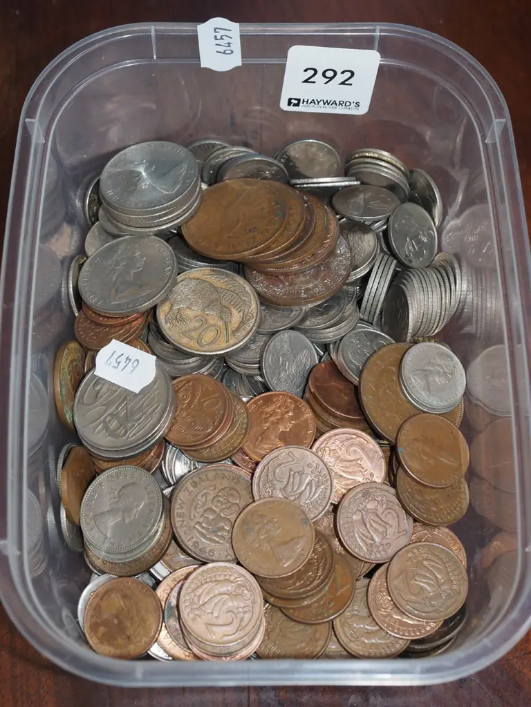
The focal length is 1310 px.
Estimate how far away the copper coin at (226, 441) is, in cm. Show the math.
Opposite edges: (244, 402), (195, 461)
Real span ≈ 2.1 cm
Span in pixels = √((244 − 195)² + (461 − 402)²) = 77 px
Distance from the camera = focal length × real span ÷ span in pixels = 1310 × 2.1 ÷ 77 = 35.7 cm
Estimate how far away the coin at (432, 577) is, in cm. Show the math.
Opposite edges: (386, 581), (468, 581)
Real span ≈ 2.1 cm
Span in pixels = 468 − 386 = 82 px
Distance from the camera = focal length × real span ÷ span in pixels = 1310 × 2.1 ÷ 82 = 33.5 cm
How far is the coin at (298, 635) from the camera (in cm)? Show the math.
Opposite edges: (264, 630), (332, 630)
Real span ≈ 1.7 cm
Span in pixels = 332 − 264 = 68 px
Distance from the camera = focal length × real span ÷ span in pixels = 1310 × 1.7 ÷ 68 = 32.8 cm
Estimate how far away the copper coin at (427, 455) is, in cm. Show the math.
Opposite edges: (432, 414), (432, 488)
Real span ≈ 2.0 cm
Span in pixels = 488 − 414 = 74 px
Distance from the camera = focal length × real span ÷ span in pixels = 1310 × 2.0 ÷ 74 = 35.4 cm
